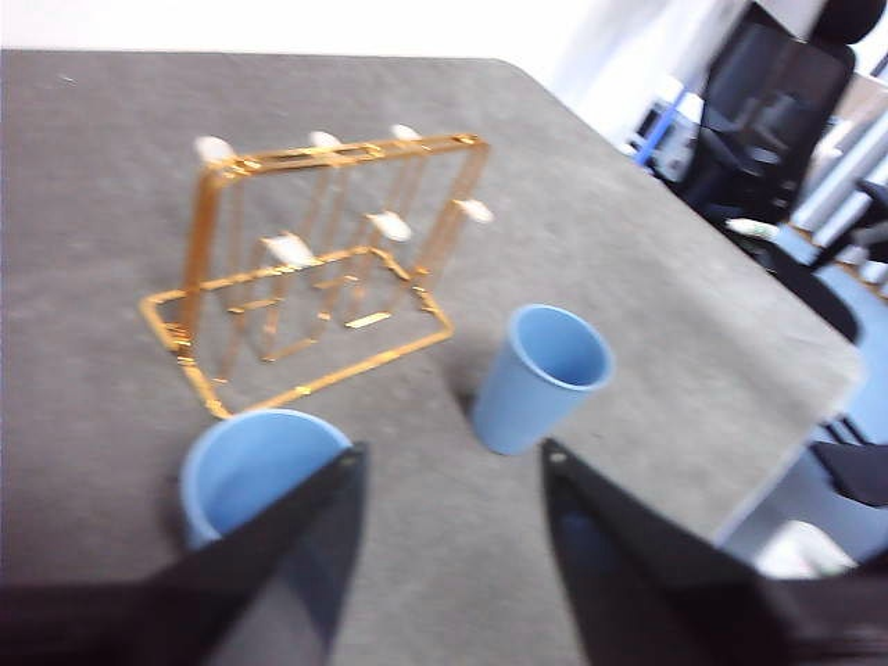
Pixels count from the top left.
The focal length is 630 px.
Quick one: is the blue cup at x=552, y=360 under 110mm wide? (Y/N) Y.
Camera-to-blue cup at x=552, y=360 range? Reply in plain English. About 504mm from the camera.
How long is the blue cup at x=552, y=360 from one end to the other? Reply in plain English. 121mm end to end.
